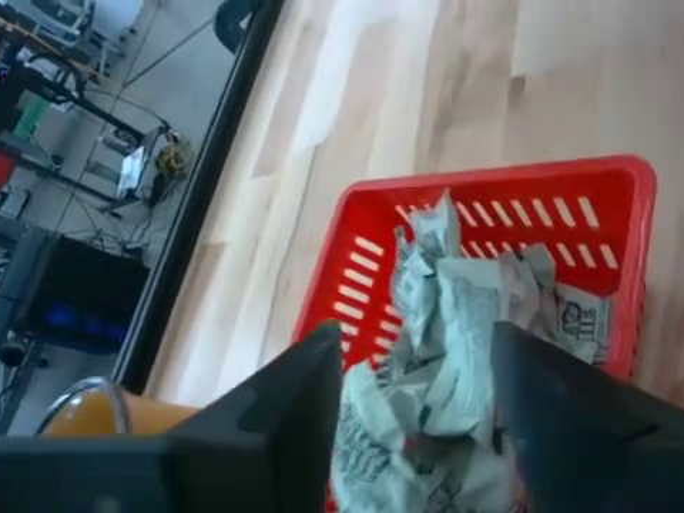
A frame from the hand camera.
<question>In this picture, how far from the camera is the spot at 299,223 (meters)?</question>
<answer>0.303 meters</answer>
<question>Tell which is farther away: the crumpled sachet at pixel 446,335 or the spot at 211,164.</question>
<answer>the spot at 211,164</answer>
<question>which of the spot at 79,298 and the spot at 421,439 does the camera see from farther away</question>
<answer>the spot at 79,298</answer>
<question>How far is the spot at 660,272 from me, looking through this camera (meters)?</question>
<answer>0.146 meters</answer>
<question>distance camera the spot at 287,394
In meters, please.</question>
<answer>0.070 meters</answer>
<question>In the actual world, the crumpled sachet at pixel 446,335 is how far from the spot at 287,394 (meters)?</question>
<answer>0.074 meters</answer>
